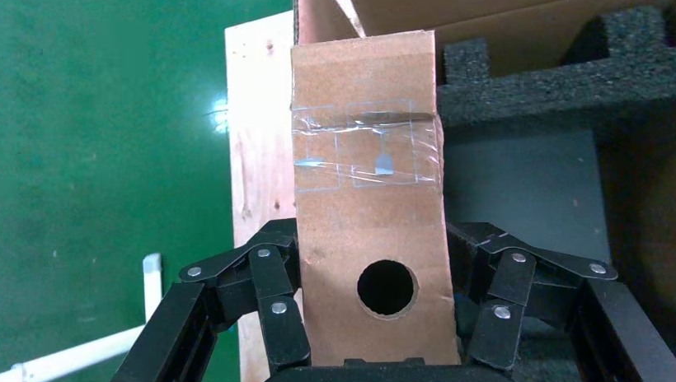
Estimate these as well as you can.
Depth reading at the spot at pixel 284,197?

It's about 42.9 cm away.

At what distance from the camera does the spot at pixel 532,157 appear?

It's roughly 35.6 cm from the lens.

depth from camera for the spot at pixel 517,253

It's about 11.6 cm away.

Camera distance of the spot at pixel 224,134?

Its depth is about 48.4 cm.

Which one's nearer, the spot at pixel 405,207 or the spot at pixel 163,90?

the spot at pixel 405,207

